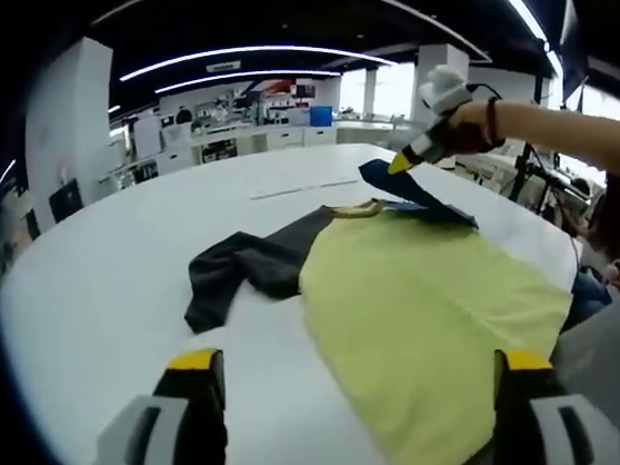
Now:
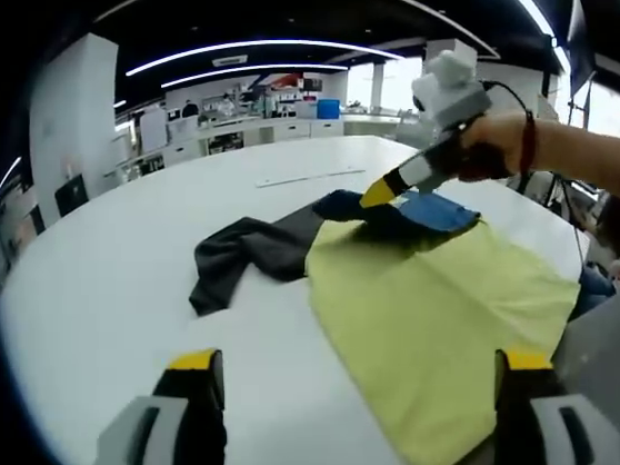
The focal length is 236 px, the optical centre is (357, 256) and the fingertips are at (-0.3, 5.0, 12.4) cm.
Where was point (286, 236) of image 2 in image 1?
[279, 251]
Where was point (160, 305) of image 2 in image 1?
[156, 321]
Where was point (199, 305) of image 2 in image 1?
[195, 323]
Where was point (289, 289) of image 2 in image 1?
[283, 307]
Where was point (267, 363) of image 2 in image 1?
[263, 380]
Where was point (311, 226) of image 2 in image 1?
[305, 239]
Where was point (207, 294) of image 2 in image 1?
[202, 311]
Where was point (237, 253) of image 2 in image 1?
[231, 269]
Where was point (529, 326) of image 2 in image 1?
[521, 339]
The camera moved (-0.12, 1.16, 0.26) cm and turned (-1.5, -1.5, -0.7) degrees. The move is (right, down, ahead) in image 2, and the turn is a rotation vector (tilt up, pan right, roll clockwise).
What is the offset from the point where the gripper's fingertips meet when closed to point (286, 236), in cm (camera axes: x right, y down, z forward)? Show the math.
In image 1: (279, 251)
Lens distortion: small
Corrected for the turn = (279, 251) rotated by (1.5, 1.5, 0.7) degrees = (286, 244)
Parallax in y = 244 - 236 = 8 px, too small to triangulate
Depth ≈ 31.4 cm
Right of the camera ≈ -9.8 cm
Down from the camera ≈ -2.7 cm
Offset = (right, down, depth) - fingertips = (-9.8, -2.7, 31.4) - (-0.3, 5.0, 12.4) = (-9.5, -7.7, 19.0) cm
Between the fingers? no
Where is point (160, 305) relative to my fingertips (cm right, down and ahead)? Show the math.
In image 1: (156, 321)
Lens distortion: too large to triangulate
Depth ≈ 20.5 cm
Right of the camera ≈ -23.7 cm
Down from the camera ≈ 5.9 cm
Offset = (right, down, depth) - fingertips = (-23.7, 5.9, 20.5) - (-0.3, 5.0, 12.4) = (-23.4, 0.9, 8.1) cm
Between the fingers? no
